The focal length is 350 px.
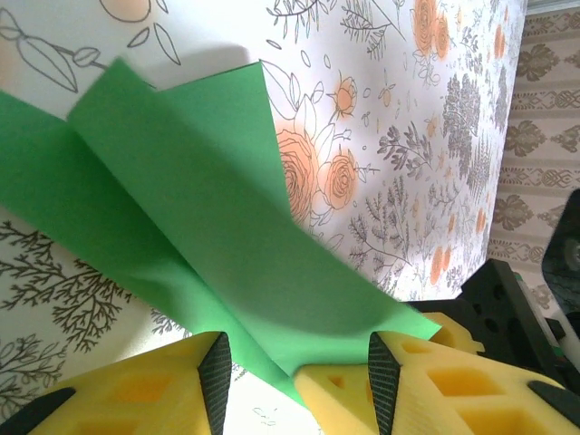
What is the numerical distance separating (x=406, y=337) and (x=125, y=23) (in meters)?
0.098

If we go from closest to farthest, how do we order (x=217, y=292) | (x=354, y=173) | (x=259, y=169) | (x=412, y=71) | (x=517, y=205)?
(x=217, y=292) < (x=259, y=169) < (x=354, y=173) < (x=412, y=71) < (x=517, y=205)

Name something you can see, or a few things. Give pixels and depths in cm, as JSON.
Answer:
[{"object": "worktop", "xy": [390, 109], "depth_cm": 20.6}, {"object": "sheet", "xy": [207, 208], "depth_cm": 8.2}]

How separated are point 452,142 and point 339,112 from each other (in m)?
0.214

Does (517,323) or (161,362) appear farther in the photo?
(517,323)

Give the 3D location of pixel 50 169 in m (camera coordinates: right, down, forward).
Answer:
(-0.048, -0.010, 0.068)

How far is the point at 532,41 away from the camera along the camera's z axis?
0.653m

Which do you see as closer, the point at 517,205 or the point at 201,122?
the point at 201,122

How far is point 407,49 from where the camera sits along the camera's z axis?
0.699ft

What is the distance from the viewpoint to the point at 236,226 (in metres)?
0.083

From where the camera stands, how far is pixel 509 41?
20.12 inches

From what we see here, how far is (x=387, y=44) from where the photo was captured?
190 millimetres

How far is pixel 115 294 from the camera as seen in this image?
0.088 metres

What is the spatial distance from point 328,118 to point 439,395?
12.0 centimetres

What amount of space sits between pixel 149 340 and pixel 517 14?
2.199ft

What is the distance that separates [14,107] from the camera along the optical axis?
66 millimetres

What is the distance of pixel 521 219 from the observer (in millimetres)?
648

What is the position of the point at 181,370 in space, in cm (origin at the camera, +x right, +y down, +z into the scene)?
(-2.2, 3.0, 7.0)
